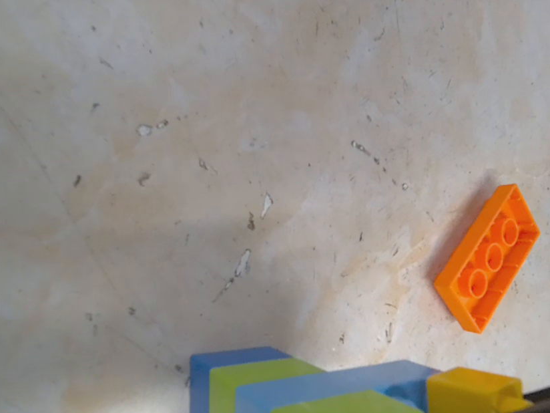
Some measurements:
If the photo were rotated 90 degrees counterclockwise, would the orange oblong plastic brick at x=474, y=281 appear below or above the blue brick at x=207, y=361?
above
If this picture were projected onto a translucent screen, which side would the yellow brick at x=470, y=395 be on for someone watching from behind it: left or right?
left
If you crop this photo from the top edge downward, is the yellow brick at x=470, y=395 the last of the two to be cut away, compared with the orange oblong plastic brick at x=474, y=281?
yes
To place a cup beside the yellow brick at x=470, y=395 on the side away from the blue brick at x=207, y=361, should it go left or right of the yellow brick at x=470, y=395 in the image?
right
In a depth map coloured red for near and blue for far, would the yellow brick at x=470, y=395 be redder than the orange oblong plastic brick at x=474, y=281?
yes
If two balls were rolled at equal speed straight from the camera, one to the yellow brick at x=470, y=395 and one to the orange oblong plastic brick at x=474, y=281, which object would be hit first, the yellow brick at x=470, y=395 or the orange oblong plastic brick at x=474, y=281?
the yellow brick
